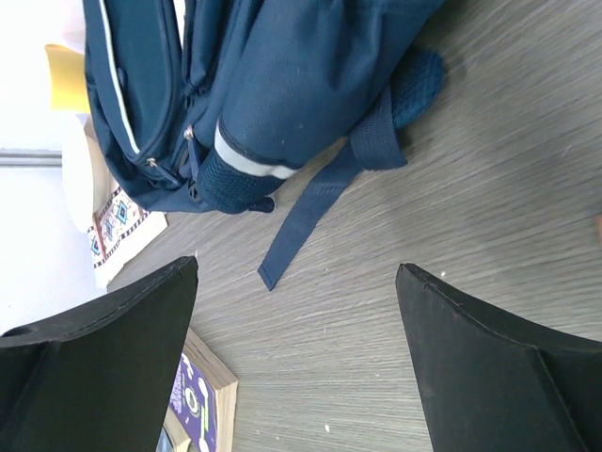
loose strap visible: YES
